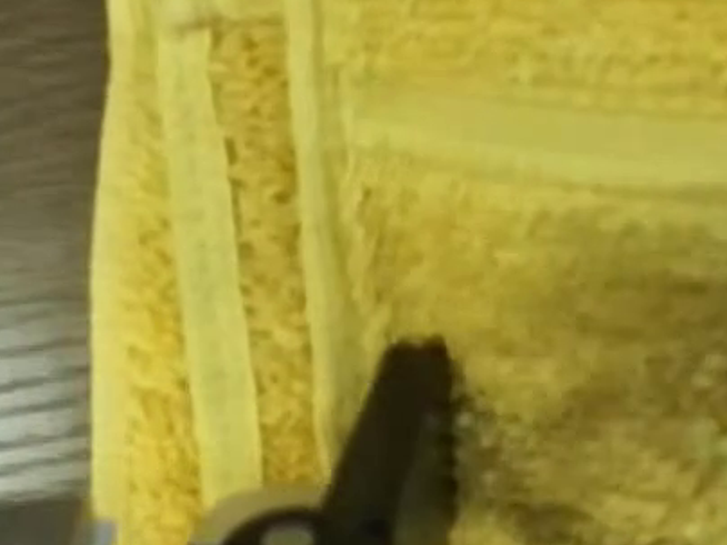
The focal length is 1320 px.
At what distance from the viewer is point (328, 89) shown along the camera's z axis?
0.146 metres

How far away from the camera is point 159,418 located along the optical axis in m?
0.159

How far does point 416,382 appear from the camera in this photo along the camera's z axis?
0.465 ft

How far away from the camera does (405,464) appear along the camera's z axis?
0.128m

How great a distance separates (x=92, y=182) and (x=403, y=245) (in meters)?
0.047

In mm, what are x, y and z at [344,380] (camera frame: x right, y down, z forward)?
(-2, 12, 150)

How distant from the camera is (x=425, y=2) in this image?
5.58 inches

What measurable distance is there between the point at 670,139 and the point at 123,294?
65mm

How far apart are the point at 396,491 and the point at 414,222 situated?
3.4 cm

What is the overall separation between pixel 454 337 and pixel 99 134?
0.054 metres

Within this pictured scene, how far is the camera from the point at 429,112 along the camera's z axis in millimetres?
144

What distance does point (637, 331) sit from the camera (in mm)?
140

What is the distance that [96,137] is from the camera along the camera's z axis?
0.565ft

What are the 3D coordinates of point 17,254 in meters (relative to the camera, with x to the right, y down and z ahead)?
(-0.043, -0.003, 0.181)

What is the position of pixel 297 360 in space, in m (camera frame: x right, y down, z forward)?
(-0.007, 0.010, 0.152)

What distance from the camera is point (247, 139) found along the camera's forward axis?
0.494ft
